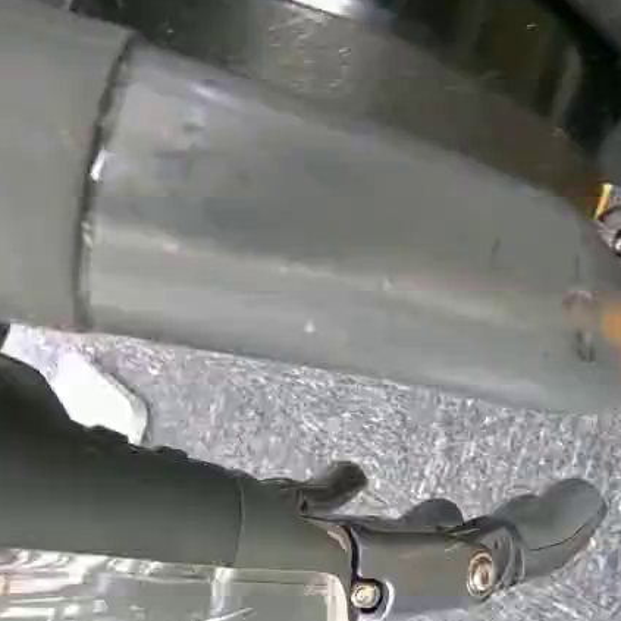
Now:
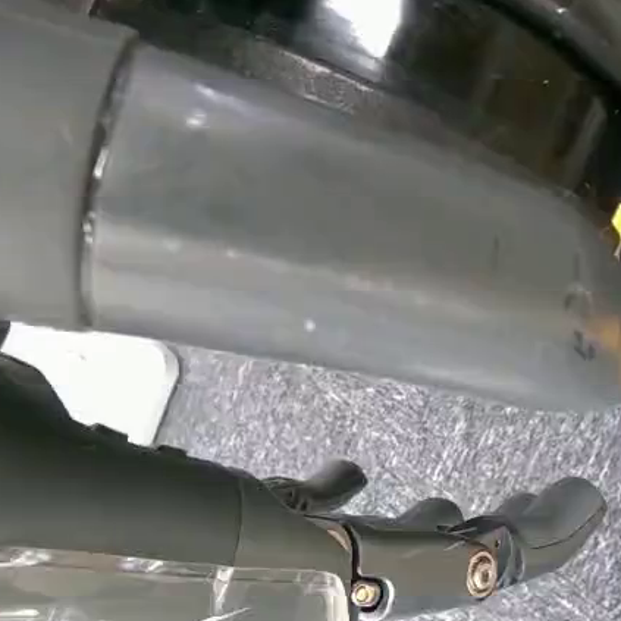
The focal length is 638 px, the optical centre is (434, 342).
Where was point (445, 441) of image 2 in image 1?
[427, 458]
